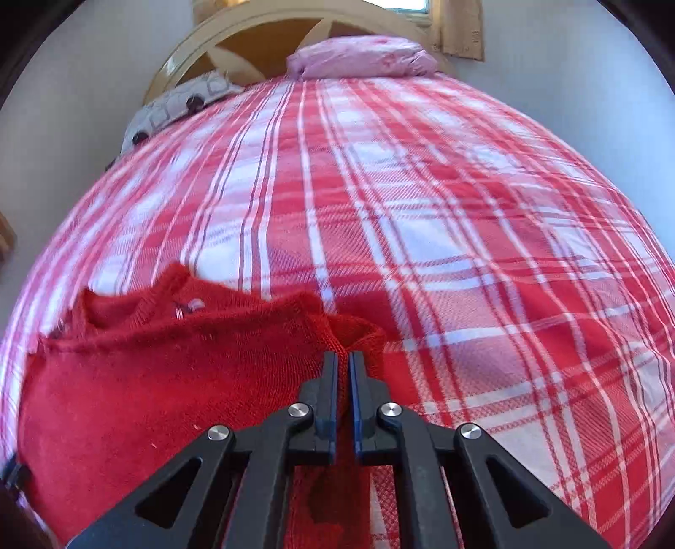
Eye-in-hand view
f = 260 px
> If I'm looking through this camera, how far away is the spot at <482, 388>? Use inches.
4.7 in.
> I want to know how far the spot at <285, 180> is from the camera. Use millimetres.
261 mm.
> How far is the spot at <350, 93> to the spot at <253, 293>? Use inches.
23.8 in.
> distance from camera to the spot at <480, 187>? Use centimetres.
22.3 cm.
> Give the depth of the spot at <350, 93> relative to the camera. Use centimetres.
50.8 cm.
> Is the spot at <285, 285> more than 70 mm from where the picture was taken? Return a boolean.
True
